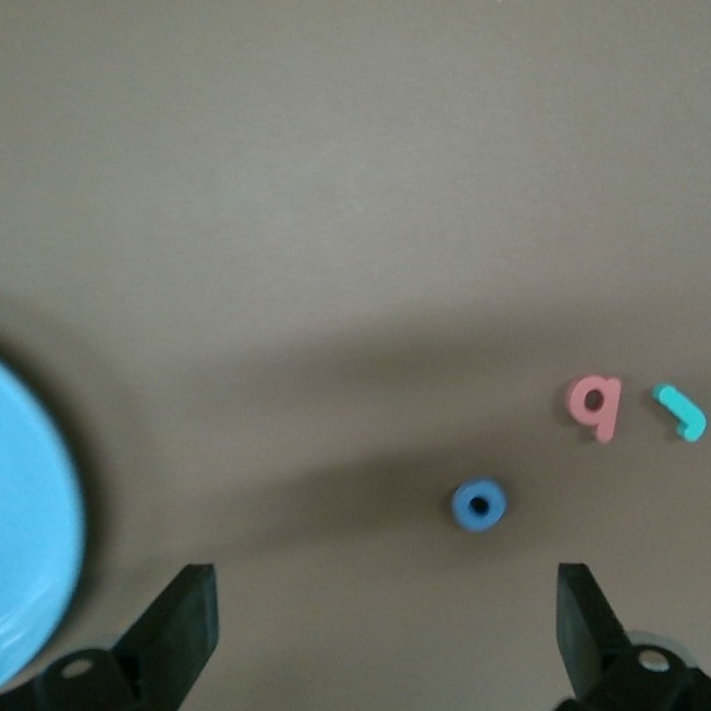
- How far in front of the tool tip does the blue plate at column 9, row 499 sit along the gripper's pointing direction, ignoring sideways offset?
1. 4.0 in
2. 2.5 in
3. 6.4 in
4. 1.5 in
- 1.
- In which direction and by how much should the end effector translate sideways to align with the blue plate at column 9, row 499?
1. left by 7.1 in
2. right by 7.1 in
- 1.
